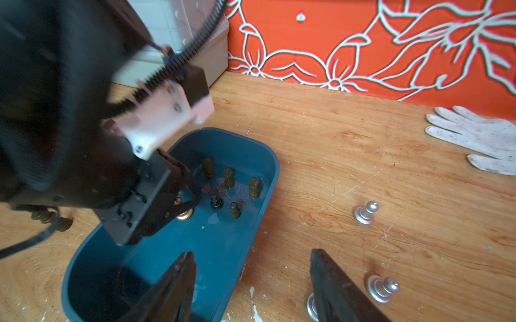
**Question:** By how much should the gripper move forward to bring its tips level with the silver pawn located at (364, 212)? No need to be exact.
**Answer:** approx. 13 centimeters

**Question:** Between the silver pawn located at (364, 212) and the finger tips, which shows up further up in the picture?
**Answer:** the silver pawn located at (364, 212)

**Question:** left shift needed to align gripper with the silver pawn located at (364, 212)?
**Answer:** no

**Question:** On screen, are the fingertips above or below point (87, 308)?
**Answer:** above

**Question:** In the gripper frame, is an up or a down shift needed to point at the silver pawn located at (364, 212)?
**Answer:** down

